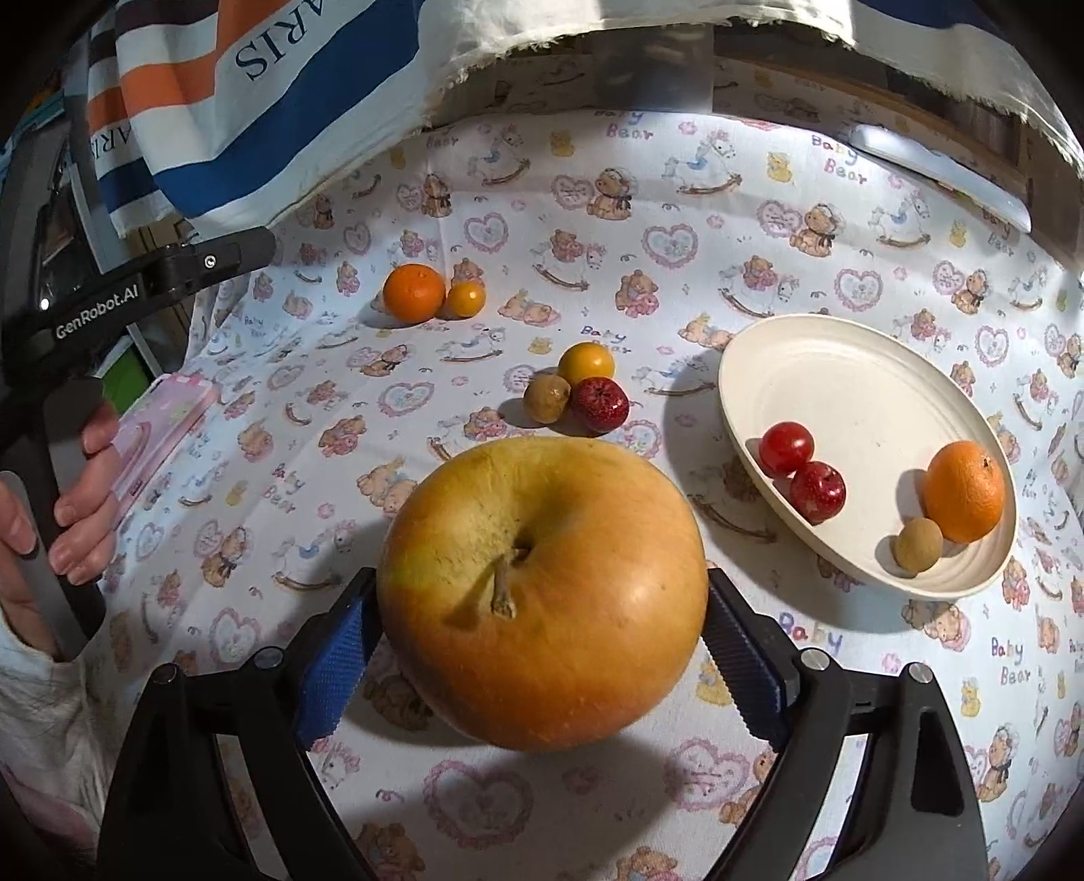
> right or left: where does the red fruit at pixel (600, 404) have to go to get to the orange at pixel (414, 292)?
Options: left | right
left
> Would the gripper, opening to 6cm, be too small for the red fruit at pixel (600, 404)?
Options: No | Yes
No
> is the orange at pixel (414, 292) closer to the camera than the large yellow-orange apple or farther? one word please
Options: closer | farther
farther
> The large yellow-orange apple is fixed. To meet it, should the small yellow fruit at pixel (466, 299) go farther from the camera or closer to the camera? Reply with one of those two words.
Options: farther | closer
closer
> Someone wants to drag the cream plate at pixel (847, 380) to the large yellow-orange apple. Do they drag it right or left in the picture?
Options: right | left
left
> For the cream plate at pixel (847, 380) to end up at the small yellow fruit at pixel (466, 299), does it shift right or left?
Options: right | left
left
